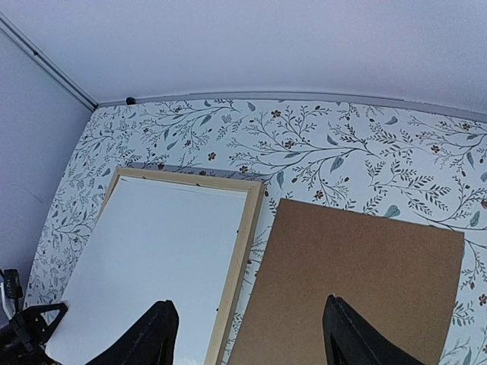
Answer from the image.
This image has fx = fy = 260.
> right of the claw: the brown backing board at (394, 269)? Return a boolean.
true
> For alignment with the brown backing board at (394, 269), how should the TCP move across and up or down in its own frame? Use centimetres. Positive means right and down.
21.0, 15.7
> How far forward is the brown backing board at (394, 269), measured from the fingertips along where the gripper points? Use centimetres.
16.4
